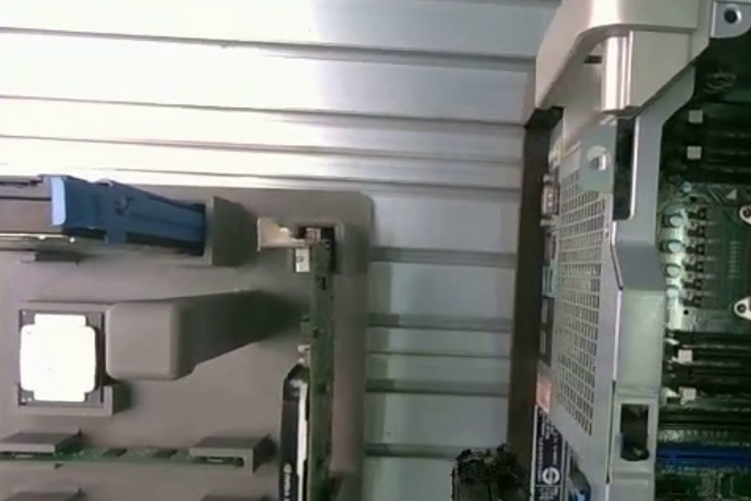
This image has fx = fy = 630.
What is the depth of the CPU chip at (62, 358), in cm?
36.6
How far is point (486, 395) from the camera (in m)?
0.382
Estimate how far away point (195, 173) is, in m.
0.374
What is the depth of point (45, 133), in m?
0.372
